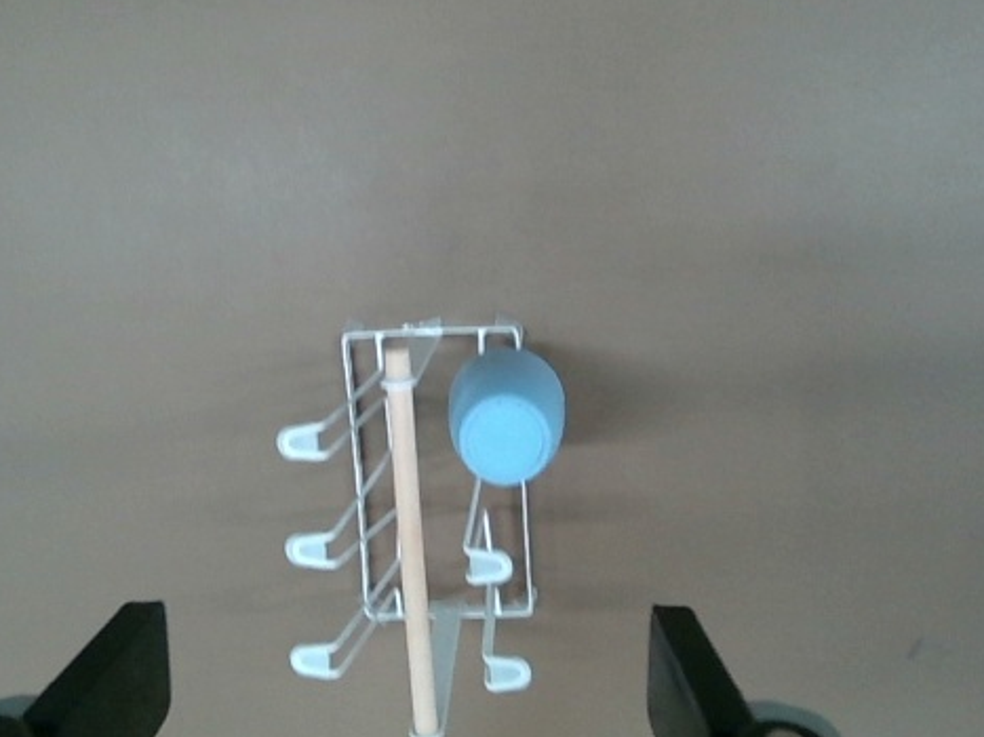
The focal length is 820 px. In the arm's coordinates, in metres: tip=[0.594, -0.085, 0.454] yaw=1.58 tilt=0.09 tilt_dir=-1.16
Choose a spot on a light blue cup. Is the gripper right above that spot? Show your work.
Light blue cup: at (506, 399)
Going straight down, the gripper lands at: (487, 387)
Error right in the picture ≈ 0.012 m
Error up in the picture ≈ -0.004 m
Picture right, in the arm's axes = (cos(yaw), sin(yaw)) = (cos(1.58), sin(1.58)) = (-0.009, 1.000)
Picture up, in the arm's axes = (-sin(yaw), cos(yaw)) = (-1.000, -0.009)
Move = error right * picture right + error up * picture up = 0.012 * (-0.009, 1.000) + (-0.004) * (-1.000, -0.009) = (0.004, 0.012) m
Goal = tip + move = (0.594, -0.085) + (0.004, 0.012) = (0.598, -0.073) m
Length of the move = sqrt(0.004^2 + 0.012^2) = 0.013 m
Lined up (within 0.02 m)? 0.013 < 0.02, so yes
